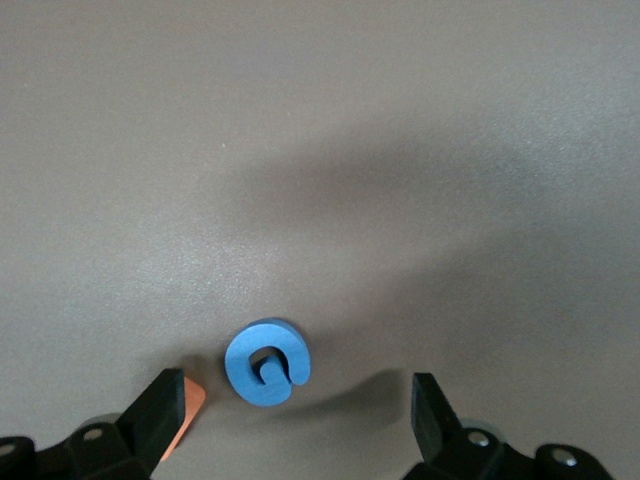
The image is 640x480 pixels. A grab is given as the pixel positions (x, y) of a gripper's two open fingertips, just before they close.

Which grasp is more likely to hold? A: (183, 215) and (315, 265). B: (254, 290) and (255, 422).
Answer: B

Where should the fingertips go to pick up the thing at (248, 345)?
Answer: [[206, 332], [336, 381]]

